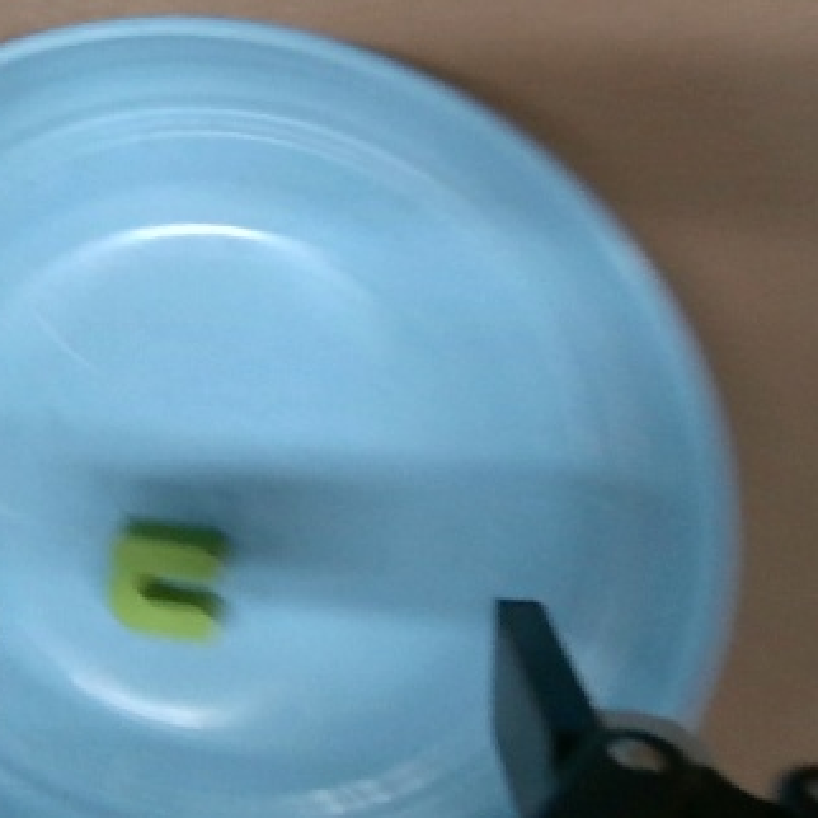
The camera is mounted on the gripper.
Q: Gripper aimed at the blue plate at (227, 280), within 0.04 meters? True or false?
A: False.
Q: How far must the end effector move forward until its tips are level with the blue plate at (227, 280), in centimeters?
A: 4.0 centimeters.
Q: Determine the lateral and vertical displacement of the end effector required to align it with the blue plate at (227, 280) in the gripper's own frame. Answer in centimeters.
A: Left 0.4 centimeters, then up 6.1 centimeters.
